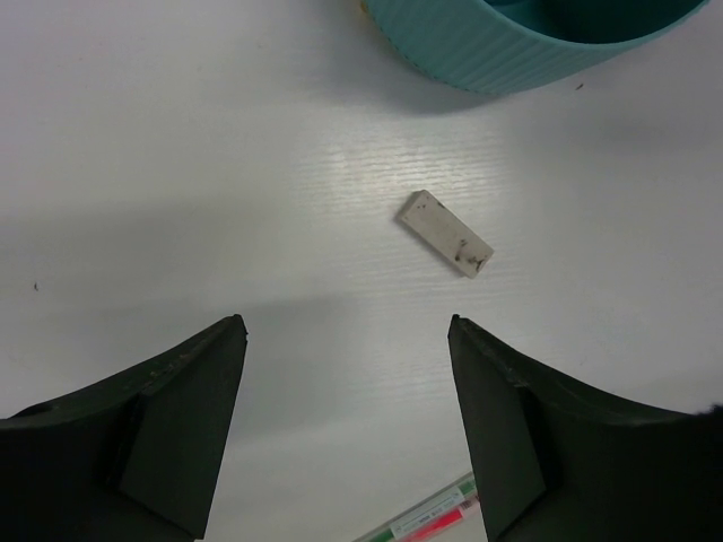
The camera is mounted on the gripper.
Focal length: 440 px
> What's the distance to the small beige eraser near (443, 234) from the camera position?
9.5 inches
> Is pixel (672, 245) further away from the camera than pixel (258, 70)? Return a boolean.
true
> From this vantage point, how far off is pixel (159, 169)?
8.5 inches
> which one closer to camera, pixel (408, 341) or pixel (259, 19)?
pixel (259, 19)
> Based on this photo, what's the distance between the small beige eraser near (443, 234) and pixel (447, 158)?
1.7 inches
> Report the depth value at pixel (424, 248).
9.8 inches
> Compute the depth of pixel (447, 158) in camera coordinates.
9.7 inches
